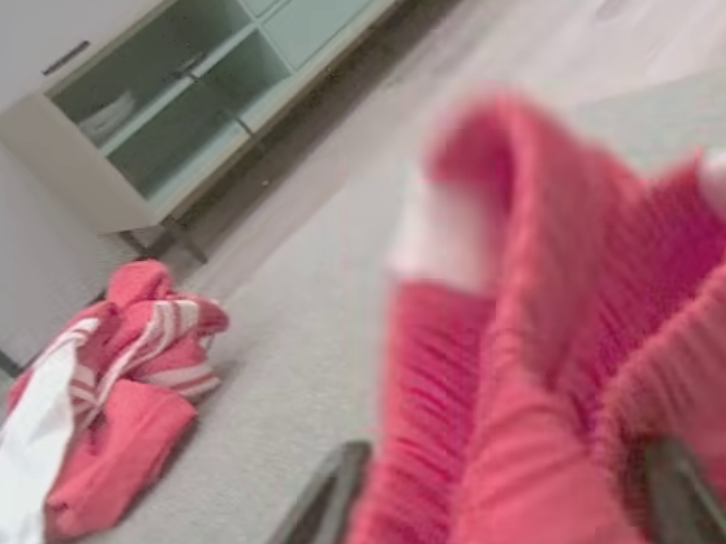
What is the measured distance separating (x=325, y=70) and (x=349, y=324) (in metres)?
1.983

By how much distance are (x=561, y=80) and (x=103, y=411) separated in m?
1.329

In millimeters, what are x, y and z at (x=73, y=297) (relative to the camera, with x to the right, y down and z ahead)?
(-744, 78, 2171)

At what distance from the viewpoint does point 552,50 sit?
169.7 centimetres

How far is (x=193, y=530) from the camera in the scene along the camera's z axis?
308 millimetres

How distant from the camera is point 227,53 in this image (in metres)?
2.118

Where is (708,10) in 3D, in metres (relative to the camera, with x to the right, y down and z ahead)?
(0.617, -0.472, 1.377)

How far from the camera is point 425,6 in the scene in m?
2.746

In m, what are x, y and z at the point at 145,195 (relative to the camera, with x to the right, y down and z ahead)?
(-0.516, -0.175, 2.028)

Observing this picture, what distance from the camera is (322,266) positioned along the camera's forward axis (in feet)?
1.458

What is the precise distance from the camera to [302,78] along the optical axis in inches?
86.68

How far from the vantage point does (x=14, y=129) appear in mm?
2009

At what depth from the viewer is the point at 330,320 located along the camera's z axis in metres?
0.378

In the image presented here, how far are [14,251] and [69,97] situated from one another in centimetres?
43.0

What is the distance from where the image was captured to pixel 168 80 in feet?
6.751
